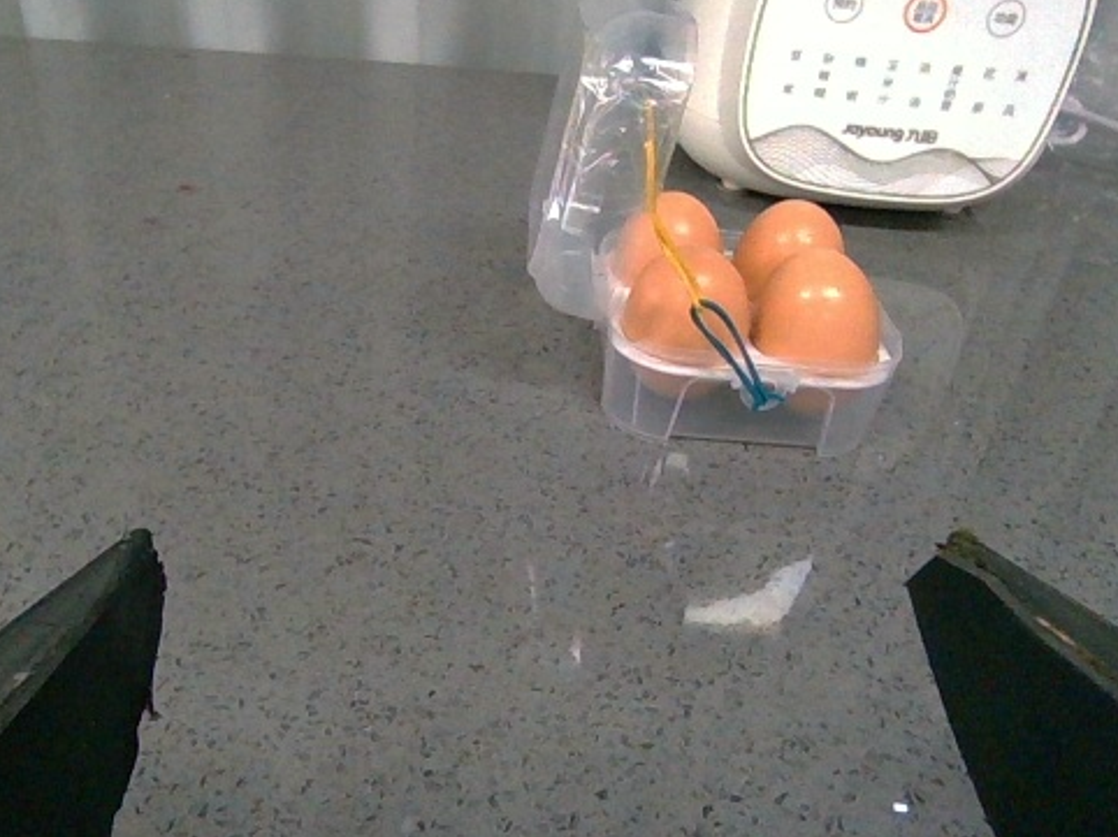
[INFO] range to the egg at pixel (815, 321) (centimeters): 30.7
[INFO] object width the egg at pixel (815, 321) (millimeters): 40
